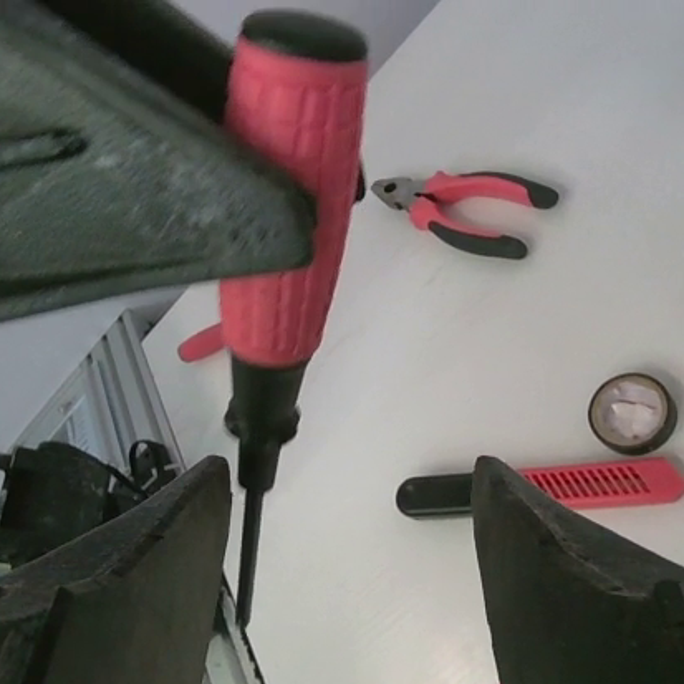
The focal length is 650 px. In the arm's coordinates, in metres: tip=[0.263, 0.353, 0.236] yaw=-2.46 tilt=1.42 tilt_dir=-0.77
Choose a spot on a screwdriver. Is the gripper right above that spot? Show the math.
Screwdriver: pixel (298, 67)
Where the gripper would land: (349, 470)
Error right in the image ≈ 0.046 m, after correcting for the viewing angle (in raw pixels, the point is left of the landing spot)
Error up in the image ≈ 0.025 m
Image right, in the arm's axes = (cos(yaw), sin(yaw)) = (cos(-2.46), sin(-2.46)) = (-0.777, -0.630)
Image up, in the arm's axes = (-sin(yaw), cos(yaw)) = (0.630, -0.777)
Move = error right × image right + error up × image up = 0.046 × (-0.777, -0.630) + 0.025 × (0.630, -0.777) = (-0.020, -0.048) m
New position = tip + move = (0.263, 0.353) + (-0.020, -0.048) = (0.243, 0.305) m
Length of the move = √((-0.020)² + (-0.048)²) = 0.052 m
Lined up (within 0.02 m)? 0.052 ≥ 0.02, so no
